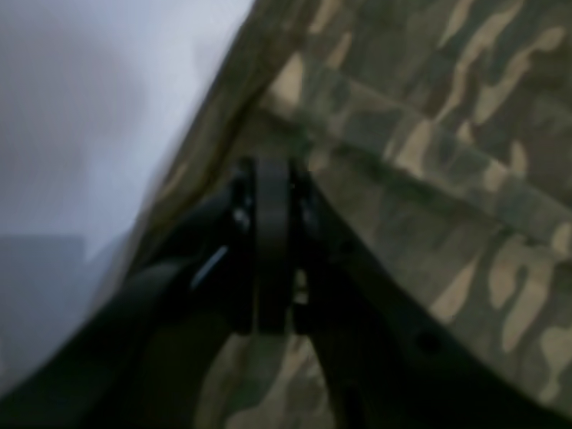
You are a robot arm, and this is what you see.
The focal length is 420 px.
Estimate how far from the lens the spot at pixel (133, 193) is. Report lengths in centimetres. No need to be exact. Approximately 16 centimetres.
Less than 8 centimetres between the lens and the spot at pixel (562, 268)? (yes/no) no
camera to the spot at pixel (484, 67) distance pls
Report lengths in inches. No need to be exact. The camera is 6 inches from the spot at pixel (484, 67).
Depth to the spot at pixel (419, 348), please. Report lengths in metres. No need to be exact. Roughly 0.06 metres from the viewpoint.
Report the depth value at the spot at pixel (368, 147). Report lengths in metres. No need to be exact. Its depth is about 0.15 metres.
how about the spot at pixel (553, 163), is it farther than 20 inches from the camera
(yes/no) no
